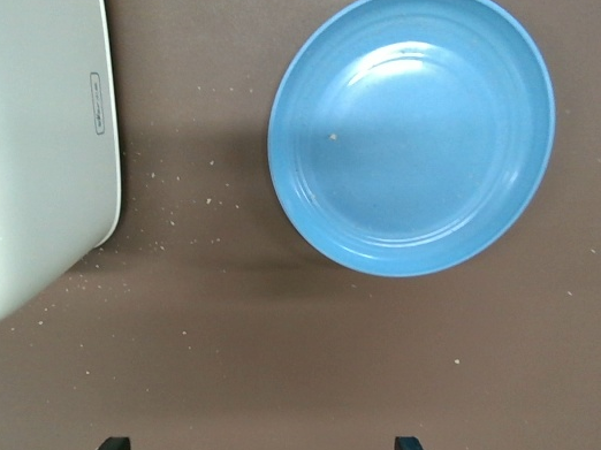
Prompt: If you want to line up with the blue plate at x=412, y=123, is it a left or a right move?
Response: right

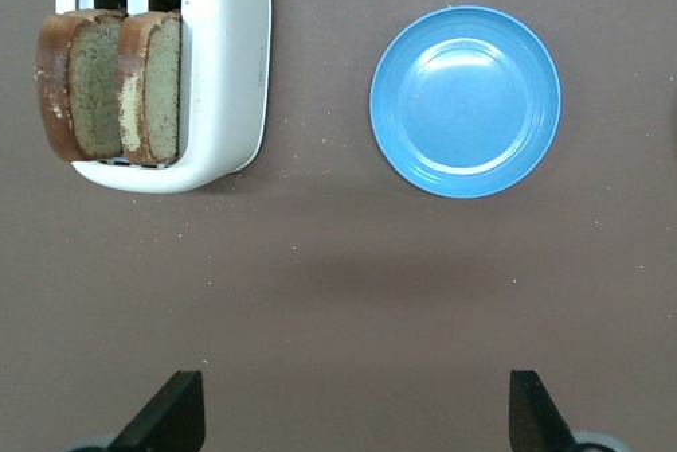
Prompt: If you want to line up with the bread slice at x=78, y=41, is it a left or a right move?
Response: left

